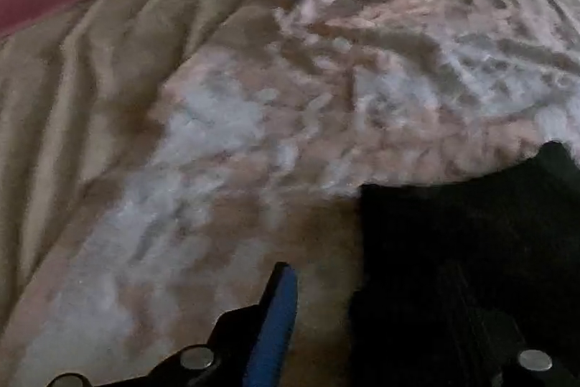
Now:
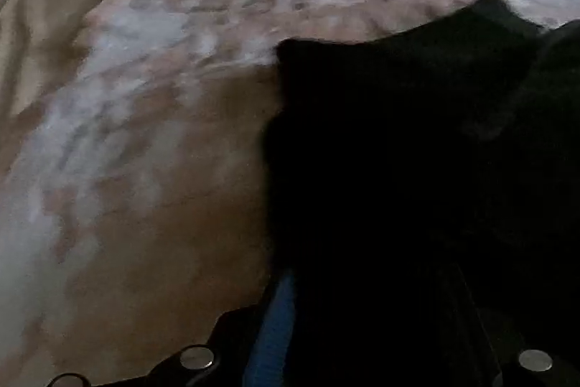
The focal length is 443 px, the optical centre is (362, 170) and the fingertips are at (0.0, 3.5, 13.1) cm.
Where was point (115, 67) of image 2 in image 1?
[193, 162]
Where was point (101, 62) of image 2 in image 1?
[177, 150]
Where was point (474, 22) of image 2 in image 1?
[540, 176]
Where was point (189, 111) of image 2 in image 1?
[270, 232]
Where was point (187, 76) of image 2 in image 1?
[269, 193]
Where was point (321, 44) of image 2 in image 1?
[405, 194]
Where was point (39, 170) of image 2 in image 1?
[113, 258]
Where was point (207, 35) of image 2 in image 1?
[288, 146]
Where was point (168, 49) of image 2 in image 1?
[248, 154]
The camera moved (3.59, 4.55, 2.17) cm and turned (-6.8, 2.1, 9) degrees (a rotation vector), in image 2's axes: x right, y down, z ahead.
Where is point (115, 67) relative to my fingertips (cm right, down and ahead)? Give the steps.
Match in image 1: (193, 162)
Lens distortion: too large to triangulate
Depth ≈ 24.7 cm
Right of the camera ≈ -15.9 cm
Down from the camera ≈ -6.6 cm
Offset = (right, down, depth) - fingertips = (-15.9, -6.6, 24.7) - (0.0, 3.5, 13.1) = (-15.9, -10.1, 11.6) cm
Is that point where the fingertips would close? no
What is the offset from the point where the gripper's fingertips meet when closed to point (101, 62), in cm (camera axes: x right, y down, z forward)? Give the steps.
Match in image 1: (177, 150)
Lens distortion: too large to triangulate
Depth ≈ 25.2 cm
Right of the camera ≈ -17.4 cm
Down from the camera ≈ -7.2 cm
Offset = (right, down, depth) - fingertips = (-17.4, -7.2, 25.2) - (0.0, 3.5, 13.1) = (-17.4, -10.7, 12.1) cm
Is that point where the fingertips would close? no
